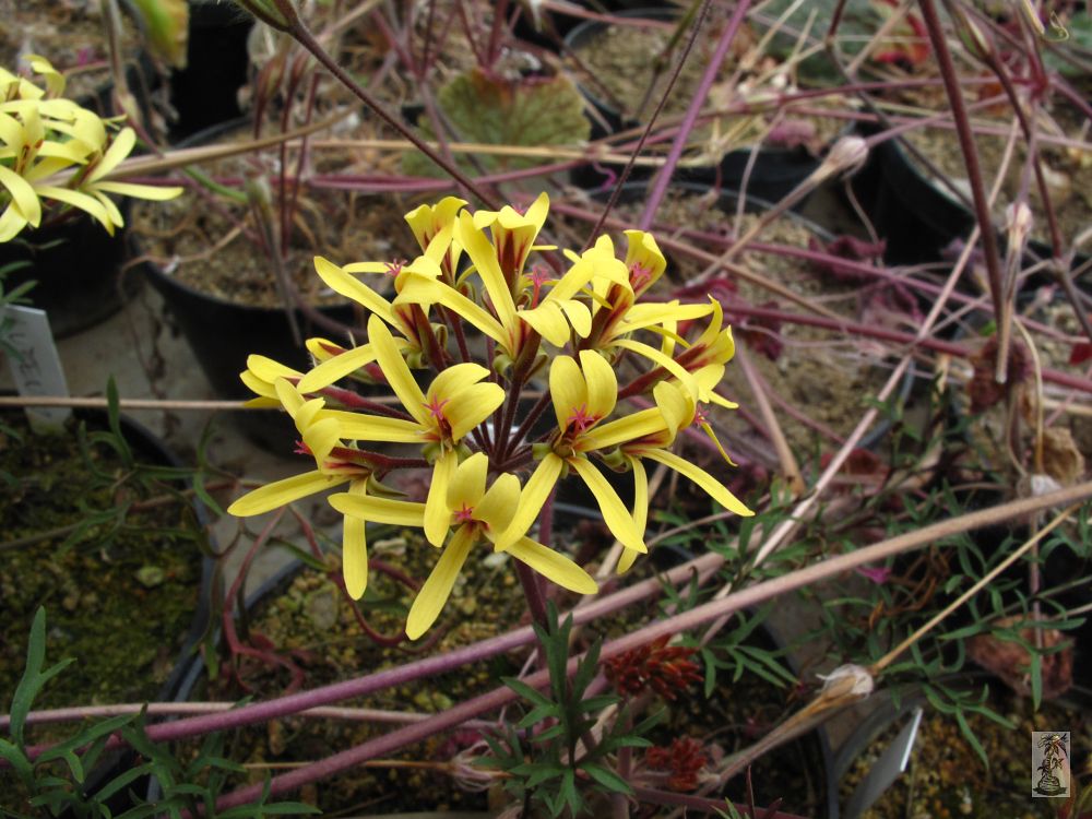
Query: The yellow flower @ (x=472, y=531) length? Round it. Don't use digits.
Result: three centimetres
